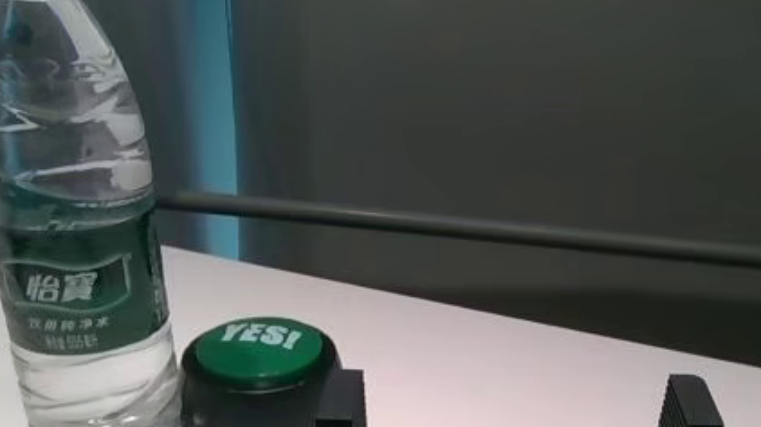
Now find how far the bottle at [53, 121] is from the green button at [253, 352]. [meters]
The real-world distance between the green button at [253, 352] and the bottle at [53, 121] is approximately 0.143 metres.
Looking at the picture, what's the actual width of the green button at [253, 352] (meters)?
To grasp the green button at [253, 352], the gripper must open about 0.059 metres.
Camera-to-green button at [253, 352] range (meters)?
The distance from the camera to the green button at [253, 352] is 0.339 metres.
